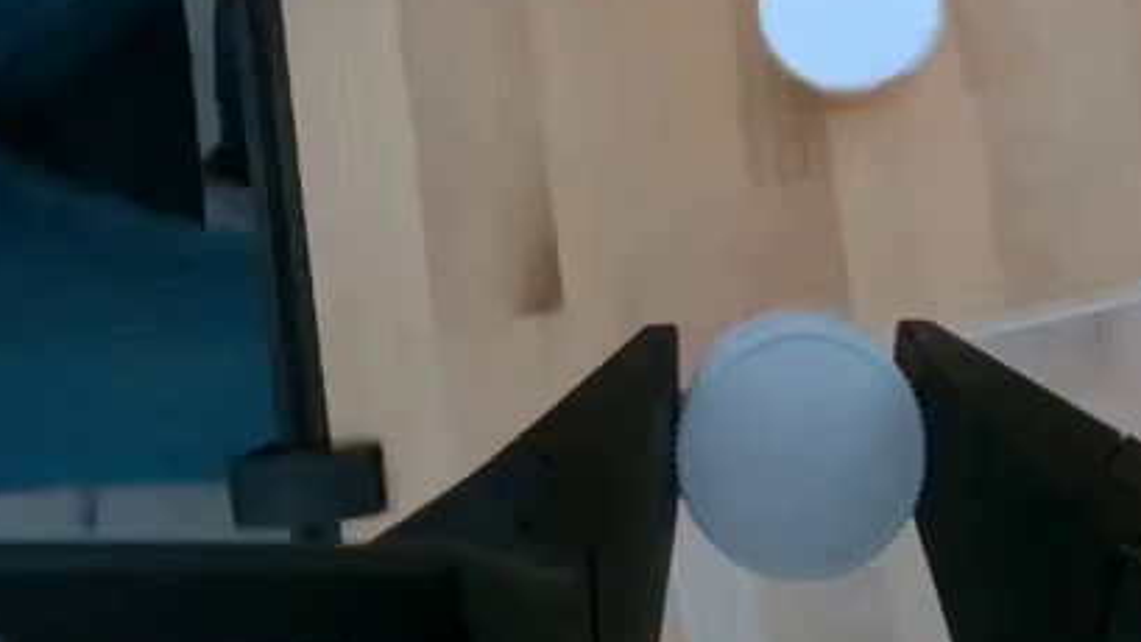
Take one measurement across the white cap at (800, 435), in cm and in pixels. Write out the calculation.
Physical size ≈ 2.6 cm
Endpoints: (800, 311), (800, 579)
Apparent size = 579 - 311 = 268 px
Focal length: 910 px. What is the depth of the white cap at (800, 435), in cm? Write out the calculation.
Depth = focal length × physical size / apparent size = 910 × 2.6 / 268 = 8.8 cm
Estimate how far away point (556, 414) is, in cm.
7.9
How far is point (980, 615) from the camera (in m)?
0.080
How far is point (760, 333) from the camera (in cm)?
9.2
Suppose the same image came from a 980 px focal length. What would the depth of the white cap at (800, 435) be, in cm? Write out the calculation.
Depth = focal length × physical size / apparent size = 980 × 2.6 / 268 = 9.5 cm
